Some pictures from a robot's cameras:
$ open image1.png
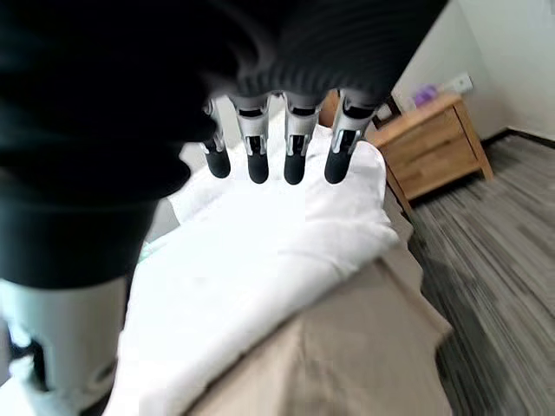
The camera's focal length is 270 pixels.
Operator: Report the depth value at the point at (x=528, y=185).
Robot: The depth is 110.5 cm.
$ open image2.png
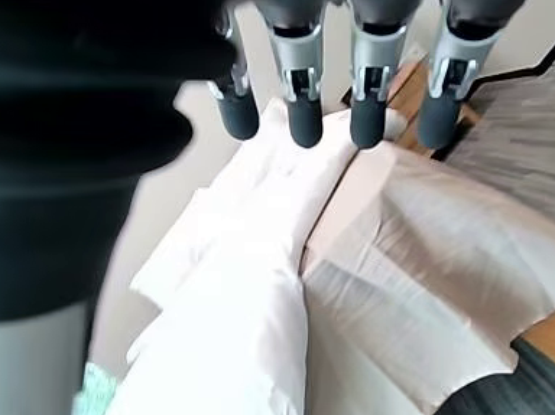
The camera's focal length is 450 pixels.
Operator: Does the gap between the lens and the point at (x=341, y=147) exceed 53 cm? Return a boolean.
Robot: True
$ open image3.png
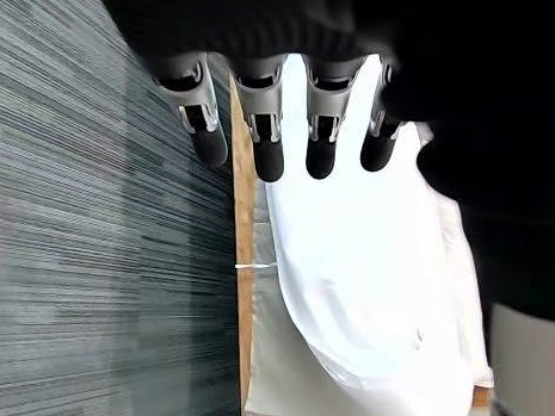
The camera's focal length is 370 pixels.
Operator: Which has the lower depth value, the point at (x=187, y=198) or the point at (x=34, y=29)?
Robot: Pretty sure it's the point at (x=34, y=29).
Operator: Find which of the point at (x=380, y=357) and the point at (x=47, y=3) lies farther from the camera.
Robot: The point at (x=47, y=3) sits farther back.
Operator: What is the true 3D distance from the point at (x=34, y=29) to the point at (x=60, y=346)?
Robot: 46.9 cm or so.
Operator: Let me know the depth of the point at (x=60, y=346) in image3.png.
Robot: Its depth is about 54.6 cm.
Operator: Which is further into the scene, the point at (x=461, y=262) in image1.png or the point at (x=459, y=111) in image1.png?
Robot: It would be the point at (x=459, y=111) in image1.png.
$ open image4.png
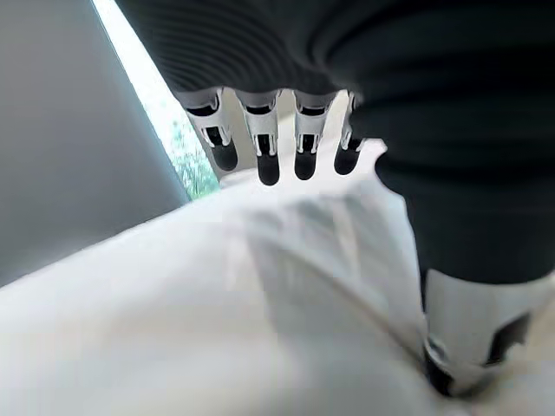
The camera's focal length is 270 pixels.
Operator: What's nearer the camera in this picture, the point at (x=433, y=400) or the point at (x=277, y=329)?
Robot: The point at (x=433, y=400) is nearer the lens.
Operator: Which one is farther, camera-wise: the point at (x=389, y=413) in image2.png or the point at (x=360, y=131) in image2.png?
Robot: The point at (x=389, y=413) in image2.png is farther.
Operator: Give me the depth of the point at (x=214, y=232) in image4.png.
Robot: That's 16.7 cm.
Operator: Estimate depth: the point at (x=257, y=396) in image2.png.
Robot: Looks like 54.0 cm.
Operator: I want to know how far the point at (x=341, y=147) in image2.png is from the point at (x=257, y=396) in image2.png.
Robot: Somewhere around 42.6 cm.
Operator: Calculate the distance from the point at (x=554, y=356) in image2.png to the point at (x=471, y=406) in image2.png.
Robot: ~31.0 cm
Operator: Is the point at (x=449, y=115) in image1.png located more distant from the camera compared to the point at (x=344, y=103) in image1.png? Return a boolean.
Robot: True
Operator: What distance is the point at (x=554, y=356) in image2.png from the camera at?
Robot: 58.9 cm or so.
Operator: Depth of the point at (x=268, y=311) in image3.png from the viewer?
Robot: About 57.9 cm.
